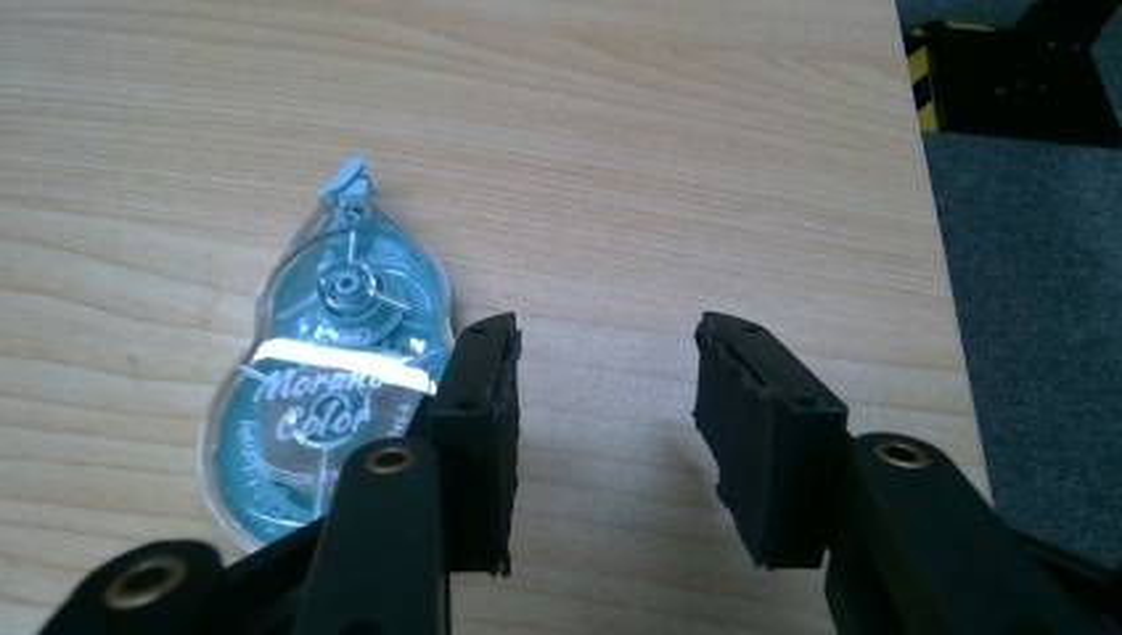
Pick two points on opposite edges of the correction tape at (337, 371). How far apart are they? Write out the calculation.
Real span ≈ 7.0 cm
Opposite edges: (233, 538), (408, 236)
Span in the image = √((408 − 233)² + (538 − 236)²) = 349 px
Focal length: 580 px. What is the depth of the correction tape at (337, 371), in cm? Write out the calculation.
Depth = focal length × real span / span in the image = 580 × 7.0 / 349 = 11.6 cm
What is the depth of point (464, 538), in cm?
7.4
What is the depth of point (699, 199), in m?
0.15
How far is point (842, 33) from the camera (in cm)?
19.1
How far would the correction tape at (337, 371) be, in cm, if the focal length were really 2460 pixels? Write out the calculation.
Depth = focal length × real span / span in the image = 2460 × 7.0 / 349 = 49.3 cm
